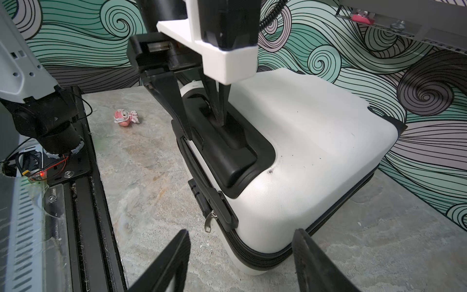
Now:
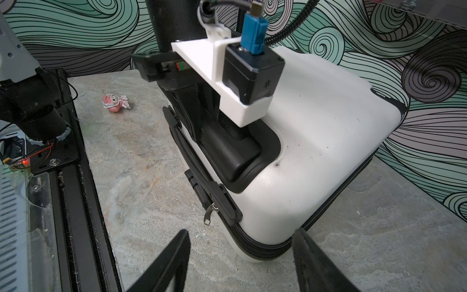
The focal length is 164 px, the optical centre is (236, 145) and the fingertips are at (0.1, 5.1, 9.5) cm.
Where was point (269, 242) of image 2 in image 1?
[267, 251]
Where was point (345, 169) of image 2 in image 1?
[340, 181]
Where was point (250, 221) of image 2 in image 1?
[247, 227]
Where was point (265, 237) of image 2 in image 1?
[262, 245]
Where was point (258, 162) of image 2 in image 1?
[253, 169]
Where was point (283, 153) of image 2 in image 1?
[277, 162]
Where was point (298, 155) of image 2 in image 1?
[291, 164]
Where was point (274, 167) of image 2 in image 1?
[268, 174]
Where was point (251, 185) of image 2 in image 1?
[246, 190]
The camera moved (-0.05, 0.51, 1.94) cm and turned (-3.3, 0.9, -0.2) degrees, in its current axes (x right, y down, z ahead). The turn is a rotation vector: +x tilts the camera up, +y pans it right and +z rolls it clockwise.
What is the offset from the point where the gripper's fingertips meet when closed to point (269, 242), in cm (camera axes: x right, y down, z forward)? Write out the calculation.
Same point in image 1: (267, 251)
Lens distortion: small
Without the rotation = (267, 251) rotated by (3.3, -0.9, 0.2) degrees = (263, 238)
Disparity in x = 263 - 269 = -6 px, too small to triangulate
Depth ≈ 19.2 cm
Right of the camera ≈ 3.8 cm
Down from the camera ≈ 10.7 cm
From the fingertips = (right, down, depth) - fingertips = (3.8, 10.7, 19.2) - (0.1, 5.1, 9.5) = (3.7, 5.6, 9.7) cm
Between the fingers? no
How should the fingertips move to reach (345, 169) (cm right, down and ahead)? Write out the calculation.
Same point in image 1: (340, 181)
Lens distortion: small
Without the rotation = (340, 181) rotated by (3.3, -0.9, 0.2) degrees = (335, 171)
Disparity in x = 335 - 345 = -10 px
Pixels from centre = 335 - 236 = 99 px
Depth = (focal length * move right - pixels from centre * move ahead) / disparity = (164 * (-0.05) - 99 * 1.94) / (-10) = (-8.2 - 192.06) / (-10) = -200.26 / (-10) = 20.0 cm
Right of the camera = (x - centre x) * depth / focal length = (345 - 236) * 20.0 / 164 = 13.3 cm
Down from the camera = (y - centre y) * depth / focal length = (169 - 145) * 20.0 / 164 = 2.9 cm
From the fingertips = (right, down, depth) - fingertips = (13.3, 2.9, 20.0) - (0.1, 5.1, 9.5) = (13.2, -2.2, 10.5) cm
Between the fingers? no
